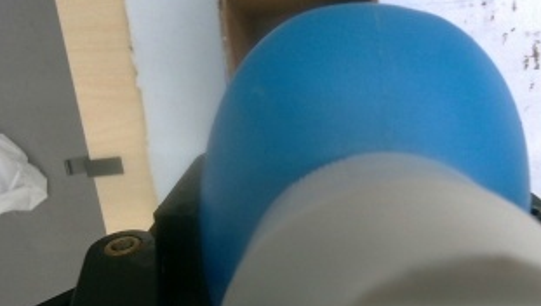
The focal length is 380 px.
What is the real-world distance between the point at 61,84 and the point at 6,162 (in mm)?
289

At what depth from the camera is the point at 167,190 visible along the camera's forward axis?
18.14 inches

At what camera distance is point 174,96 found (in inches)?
17.11

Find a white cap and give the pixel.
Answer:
[416, 273]

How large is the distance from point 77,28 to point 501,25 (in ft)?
1.510

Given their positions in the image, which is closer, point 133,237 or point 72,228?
point 133,237

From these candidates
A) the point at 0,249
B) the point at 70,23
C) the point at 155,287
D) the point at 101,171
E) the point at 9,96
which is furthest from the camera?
the point at 0,249

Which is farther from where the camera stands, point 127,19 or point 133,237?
point 127,19

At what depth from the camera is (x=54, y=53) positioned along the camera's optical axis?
1.124 m

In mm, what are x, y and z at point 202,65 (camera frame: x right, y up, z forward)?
(-73, 96, 424)

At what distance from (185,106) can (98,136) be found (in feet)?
0.378

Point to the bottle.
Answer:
[366, 117]

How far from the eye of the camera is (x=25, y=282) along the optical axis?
1267 millimetres

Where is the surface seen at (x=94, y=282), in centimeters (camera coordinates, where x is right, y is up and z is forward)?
(-3.4, -2.5, 7.5)

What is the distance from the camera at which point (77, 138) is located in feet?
3.812

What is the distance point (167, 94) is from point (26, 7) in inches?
37.04

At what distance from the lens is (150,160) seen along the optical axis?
45.5cm

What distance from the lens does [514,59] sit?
387 mm

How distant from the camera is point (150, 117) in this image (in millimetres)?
443
